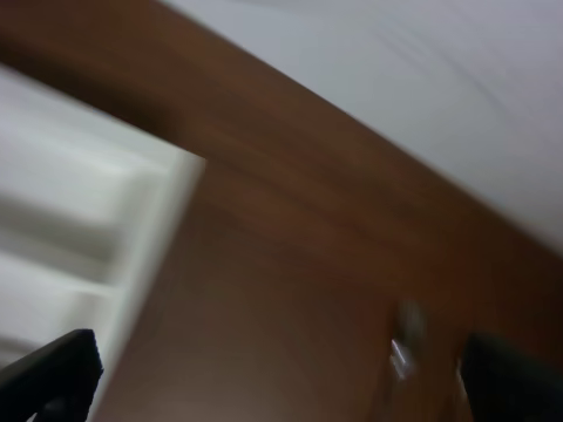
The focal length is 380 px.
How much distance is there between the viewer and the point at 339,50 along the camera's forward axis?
33.2 centimetres

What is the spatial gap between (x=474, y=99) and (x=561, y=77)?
0.06 meters

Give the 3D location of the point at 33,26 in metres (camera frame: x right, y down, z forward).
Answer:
(-0.209, -0.155, 0.314)

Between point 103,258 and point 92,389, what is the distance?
0.24m

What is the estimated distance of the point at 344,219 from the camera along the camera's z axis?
15.45 inches

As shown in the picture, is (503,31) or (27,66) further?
(27,66)

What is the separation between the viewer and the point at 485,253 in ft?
1.47

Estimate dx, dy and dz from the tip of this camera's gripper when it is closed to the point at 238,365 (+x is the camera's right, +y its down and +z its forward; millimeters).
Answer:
(-38, 105, 250)

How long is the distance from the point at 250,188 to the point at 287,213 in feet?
0.15

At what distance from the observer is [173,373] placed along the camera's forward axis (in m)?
0.33

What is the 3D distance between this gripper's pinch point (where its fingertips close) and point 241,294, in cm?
26.2

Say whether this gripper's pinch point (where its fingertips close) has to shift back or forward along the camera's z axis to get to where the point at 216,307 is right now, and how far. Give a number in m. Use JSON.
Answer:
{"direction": "forward", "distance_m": 0.248}

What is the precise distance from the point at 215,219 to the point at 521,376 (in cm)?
29.7

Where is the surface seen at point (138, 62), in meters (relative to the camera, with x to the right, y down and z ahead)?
(-0.128, -0.134, 0.339)

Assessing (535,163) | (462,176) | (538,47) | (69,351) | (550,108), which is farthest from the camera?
(462,176)

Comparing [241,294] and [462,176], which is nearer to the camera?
[241,294]

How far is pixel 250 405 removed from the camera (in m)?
0.34

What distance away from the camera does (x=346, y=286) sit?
15.22 inches

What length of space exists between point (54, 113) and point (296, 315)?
26.6 centimetres

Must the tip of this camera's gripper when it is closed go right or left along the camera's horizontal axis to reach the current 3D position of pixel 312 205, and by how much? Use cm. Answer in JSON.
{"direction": "right", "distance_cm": 3.2}

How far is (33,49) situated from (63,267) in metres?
0.18

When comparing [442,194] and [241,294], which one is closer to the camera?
[241,294]

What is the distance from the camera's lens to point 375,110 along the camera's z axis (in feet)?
1.27

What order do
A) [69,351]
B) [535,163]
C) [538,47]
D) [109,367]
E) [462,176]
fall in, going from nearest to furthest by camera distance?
[69,351]
[538,47]
[109,367]
[535,163]
[462,176]

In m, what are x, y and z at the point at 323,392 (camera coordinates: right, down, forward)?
(0.040, 0.176, 0.369)

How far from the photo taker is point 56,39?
0.32 m

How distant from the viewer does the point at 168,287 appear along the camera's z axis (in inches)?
13.03
